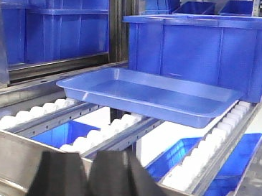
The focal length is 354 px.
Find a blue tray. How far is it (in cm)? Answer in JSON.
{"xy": [152, 95], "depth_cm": 75.9}
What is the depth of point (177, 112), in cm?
60.0
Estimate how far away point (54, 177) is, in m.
0.095
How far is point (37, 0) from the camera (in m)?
0.975
